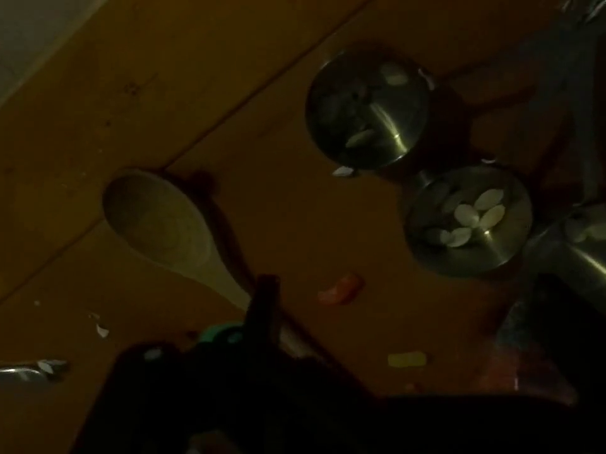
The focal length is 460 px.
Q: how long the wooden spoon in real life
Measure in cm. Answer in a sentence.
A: Measured end to end, the wooden spoon is approximately 9.1 cm.
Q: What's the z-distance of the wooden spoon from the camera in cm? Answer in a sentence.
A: The depth of the wooden spoon is 28.7 cm.
